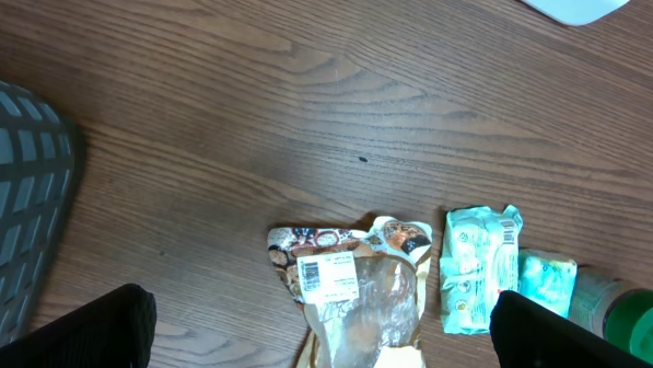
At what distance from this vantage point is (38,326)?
322 millimetres

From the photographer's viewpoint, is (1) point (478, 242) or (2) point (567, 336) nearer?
(2) point (567, 336)

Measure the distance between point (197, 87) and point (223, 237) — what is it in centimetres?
13.8

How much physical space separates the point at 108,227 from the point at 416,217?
11.28 inches

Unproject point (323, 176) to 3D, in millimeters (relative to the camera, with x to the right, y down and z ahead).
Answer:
(-3, -7, 333)

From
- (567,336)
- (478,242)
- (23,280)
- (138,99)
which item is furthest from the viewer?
(478,242)

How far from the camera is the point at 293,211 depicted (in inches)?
13.15

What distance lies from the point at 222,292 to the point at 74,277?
0.13m

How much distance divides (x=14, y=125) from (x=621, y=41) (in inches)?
19.88

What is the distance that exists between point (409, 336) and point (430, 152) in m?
0.17

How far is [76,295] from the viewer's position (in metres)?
0.32

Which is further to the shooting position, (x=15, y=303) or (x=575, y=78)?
(x=575, y=78)

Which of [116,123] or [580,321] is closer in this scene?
[116,123]

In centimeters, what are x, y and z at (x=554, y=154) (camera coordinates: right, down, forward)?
(22.8, -2.9, 35.6)

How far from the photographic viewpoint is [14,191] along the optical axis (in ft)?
0.67

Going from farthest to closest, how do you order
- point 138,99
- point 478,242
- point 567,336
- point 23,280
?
point 478,242 → point 138,99 → point 23,280 → point 567,336

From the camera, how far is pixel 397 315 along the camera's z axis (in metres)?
0.32

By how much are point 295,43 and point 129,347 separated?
0.28 metres

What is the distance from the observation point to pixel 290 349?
0.35 m

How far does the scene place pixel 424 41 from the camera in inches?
12.89

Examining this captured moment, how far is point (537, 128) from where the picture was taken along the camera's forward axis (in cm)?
35.0

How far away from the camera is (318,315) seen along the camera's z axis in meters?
0.31

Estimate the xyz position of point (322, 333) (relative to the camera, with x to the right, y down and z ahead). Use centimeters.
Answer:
(-0.4, 13.0, 31.0)
